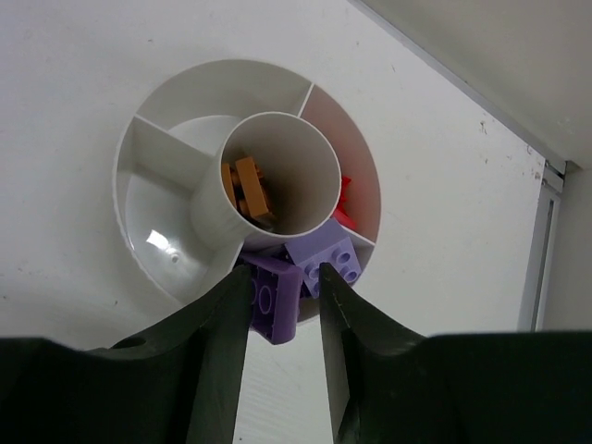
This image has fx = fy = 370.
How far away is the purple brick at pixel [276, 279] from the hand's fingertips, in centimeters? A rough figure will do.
2 cm away.
